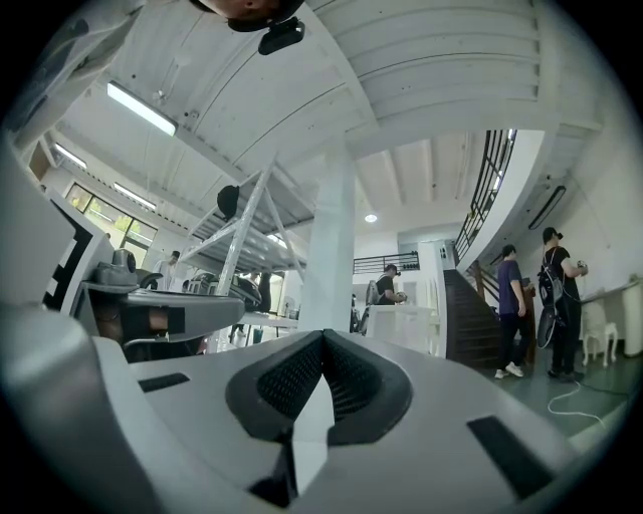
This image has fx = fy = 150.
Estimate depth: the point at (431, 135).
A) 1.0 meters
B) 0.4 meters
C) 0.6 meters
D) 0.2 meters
A
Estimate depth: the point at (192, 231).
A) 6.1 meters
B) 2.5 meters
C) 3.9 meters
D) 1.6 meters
D
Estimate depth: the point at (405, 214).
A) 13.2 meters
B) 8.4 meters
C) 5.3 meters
C
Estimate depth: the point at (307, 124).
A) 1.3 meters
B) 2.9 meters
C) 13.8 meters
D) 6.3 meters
A
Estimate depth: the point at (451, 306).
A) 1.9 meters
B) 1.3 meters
A
